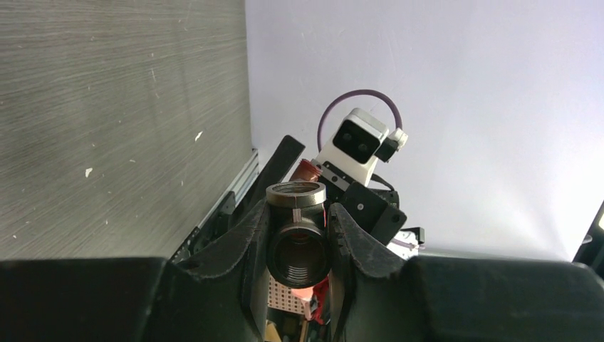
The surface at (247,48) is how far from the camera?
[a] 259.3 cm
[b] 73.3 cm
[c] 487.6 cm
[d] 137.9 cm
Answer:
b
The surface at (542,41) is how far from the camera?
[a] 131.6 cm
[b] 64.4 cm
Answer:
b
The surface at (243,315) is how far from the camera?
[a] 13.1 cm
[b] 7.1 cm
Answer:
b
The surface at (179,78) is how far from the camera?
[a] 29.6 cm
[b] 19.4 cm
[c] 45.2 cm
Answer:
c
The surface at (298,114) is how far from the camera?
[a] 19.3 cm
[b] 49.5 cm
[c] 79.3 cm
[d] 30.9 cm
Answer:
c
